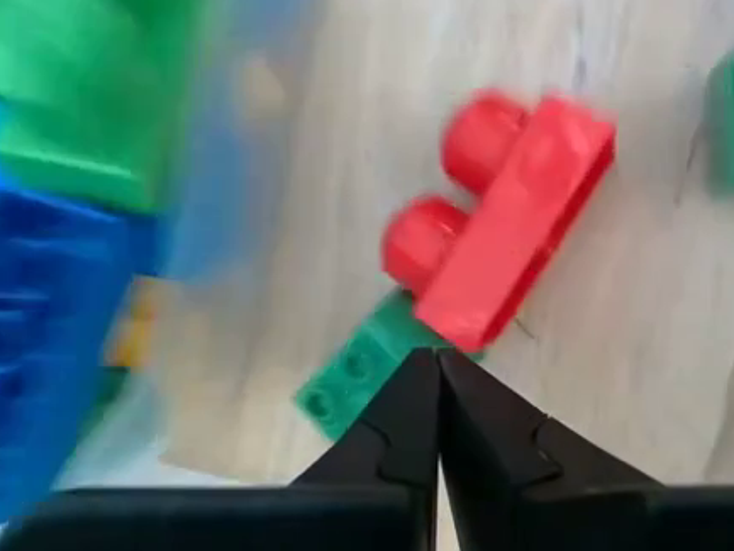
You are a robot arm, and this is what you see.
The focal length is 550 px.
Question: Using depth, how far is pixel <5, 104> from the red block seen at <512, 214>?
Answer: 0.117 meters

Question: Find the real distance, not the image one, between pixel <256, 397> and pixel <150, 166>.
Answer: 0.088 meters

Question: In the actual world, pixel <9, 478> is how far from pixel <639, 390>?
Answer: 0.154 meters

Question: Depth-wise, which is further back, pixel <256, 397> or pixel <639, 390>?
Answer: Pixel <256, 397>

Question: distance from pixel <616, 119> to pixel <455, 467>?
Answer: 0.106 meters

Question: Range to the red block seen at <512, 214>?
Answer: 0.130 meters

